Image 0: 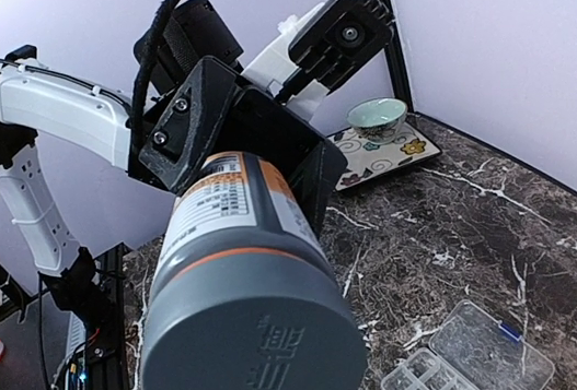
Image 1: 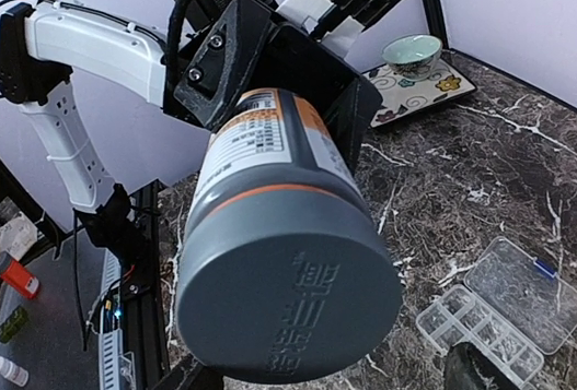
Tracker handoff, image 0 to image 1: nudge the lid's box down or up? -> up
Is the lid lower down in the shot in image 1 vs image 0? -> no
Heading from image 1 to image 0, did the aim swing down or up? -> up
